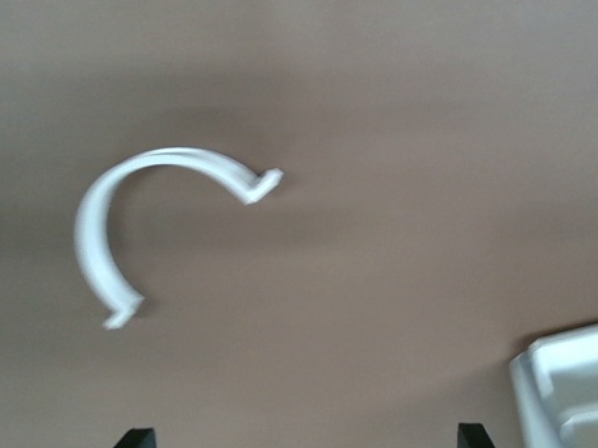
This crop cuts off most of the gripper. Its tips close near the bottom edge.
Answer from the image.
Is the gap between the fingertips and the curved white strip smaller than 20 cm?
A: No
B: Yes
A
